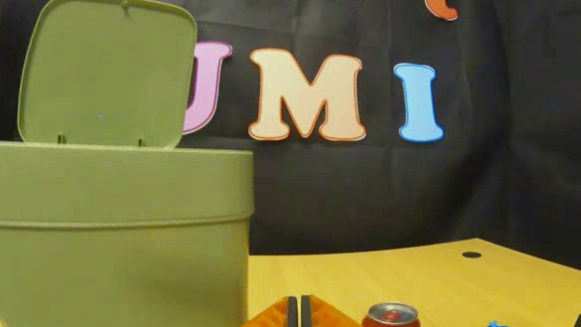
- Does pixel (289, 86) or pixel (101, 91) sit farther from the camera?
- pixel (289, 86)
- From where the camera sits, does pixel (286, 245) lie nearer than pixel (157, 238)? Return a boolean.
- false
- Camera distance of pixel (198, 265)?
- 16.9 cm
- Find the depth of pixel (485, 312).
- 41.2 cm
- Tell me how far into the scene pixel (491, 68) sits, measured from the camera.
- 93.6 cm
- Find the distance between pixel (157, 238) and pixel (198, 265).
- 3.2 cm
